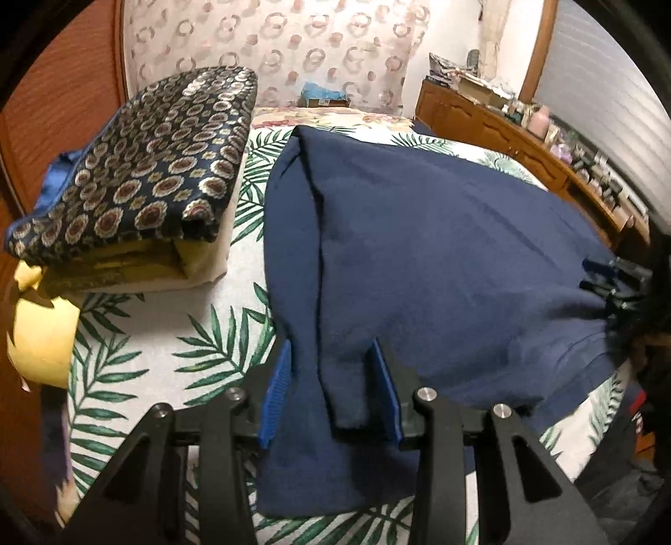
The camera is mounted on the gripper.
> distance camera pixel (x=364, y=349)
0.123 meters
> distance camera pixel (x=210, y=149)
0.125 meters
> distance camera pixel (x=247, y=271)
0.156 meters
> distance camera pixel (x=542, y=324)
0.143 meters
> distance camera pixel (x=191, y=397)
0.105 meters
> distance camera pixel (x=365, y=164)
0.219 meters
